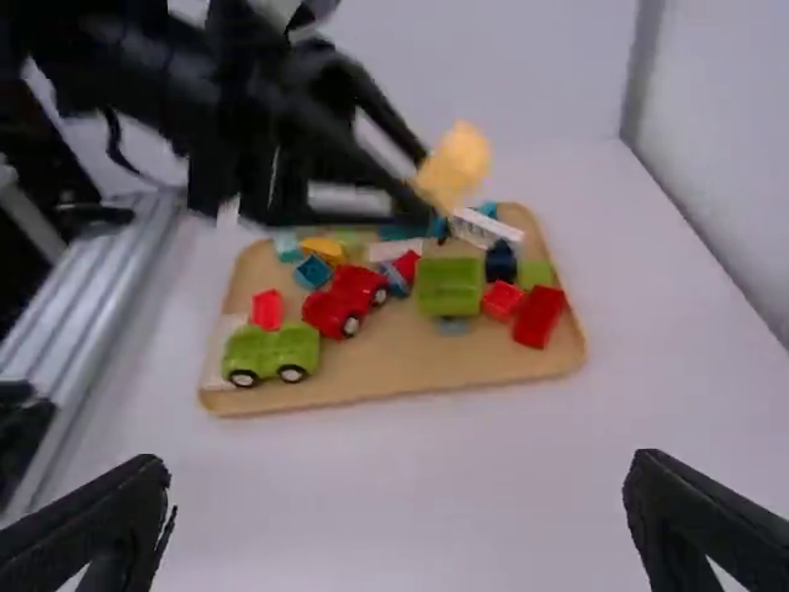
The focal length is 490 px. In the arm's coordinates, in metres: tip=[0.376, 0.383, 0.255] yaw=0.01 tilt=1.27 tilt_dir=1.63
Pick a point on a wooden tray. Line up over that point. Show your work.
Wooden tray: at (418, 375)
Where the gripper would land: below the picture
Error right in the picture ≈ -0.023 m
Error up in the picture ≈ 0.244 m
Picture right, in the arm's axes = (cos(yaw), sin(yaw)) = (cos(0.01), sin(0.01)) = (1.000, 0.010)
Picture up, in the arm's axes = (-sin(yaw), cos(yaw)) = (-0.010, 1.000)
Move = error right · picture right + error up · picture up = -0.023 · (1.000, 0.010) + 0.244 · (-0.010, 1.000) = (-0.025, 0.244) m
Target = tip + move = (0.376, 0.383) + (-0.025, 0.244) = (0.351, 0.627) m
Length of the move = √((-0.025)² + 0.244²) = 0.245 m
Lined up already (within 0.02 m)? 0.245 ≥ 0.02, so no
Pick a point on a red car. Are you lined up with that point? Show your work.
Red car: at (347, 301)
Where the gripper would land: below the picture
Error right in the picture ≈ -0.092 m
Error up in the picture ≈ 0.326 m
Picture right, in the arm's axes = (cos(yaw), sin(yaw)) = (cos(0.01), sin(0.01)) = (1.000, 0.010)
Picture up, in the arm's axes = (-sin(yaw), cos(yaw)) = (-0.010, 1.000)
Move = error right · picture right + error up · picture up = -0.092 · (1.000, 0.010) + 0.326 · (-0.010, 1.000) = (-0.095, 0.325) m
Target = tip + move = (0.376, 0.383) + (-0.095, 0.325) = (0.281, 0.708) m
Length of the move = √((-0.095)² + 0.325²) = 0.339 m
Lined up (within 0.02 m)? 0.339 ≥ 0.02, so no
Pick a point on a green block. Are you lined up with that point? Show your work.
Green block: at (449, 286)
Where the gripper would land: below the picture
Error right in the picture ≈ 0.016 m
Error up in the picture ≈ 0.322 m
Picture right, in the arm's axes = (cos(yaw), sin(yaw)) = (cos(0.01), sin(0.01)) = (1.000, 0.010)
Picture up, in the arm's axes = (-sin(yaw), cos(yaw)) = (-0.010, 1.000)
Move = error right · picture right + error up · picture up = 0.016 · (1.000, 0.010) + 0.322 · (-0.010, 1.000) = (0.013, 0.322) m
Target = tip + move = (0.376, 0.383) + (0.013, 0.322) = (0.389, 0.705) m
Length of the move = √(0.013² + 0.322²) = 0.322 m
Lined up (within 0.02 m)? 0.322 ≥ 0.02, so no
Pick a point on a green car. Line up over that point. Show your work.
Green car: at (274, 352)
Where the gripper would land: below the picture
Error right in the picture ≈ -0.164 m
Error up in the picture ≈ 0.272 m
Picture right, in the arm's axes = (cos(yaw), sin(yaw)) = (cos(0.01), sin(0.01)) = (1.000, 0.010)
Picture up, in the arm's axes = (-sin(yaw), cos(yaw)) = (-0.010, 1.000)
Move = error right · picture right + error up · picture up = -0.164 · (1.000, 0.010) + 0.272 · (-0.010, 1.000) = (-0.167, 0.270) m
Target = tip + move = (0.376, 0.383) + (-0.167, 0.270) = (0.209, 0.653) m
Length of the move = √((-0.167)² + 0.270²) = 0.317 m
Lined up already (within 0.02 m)? 0.317 ≥ 0.02, so no
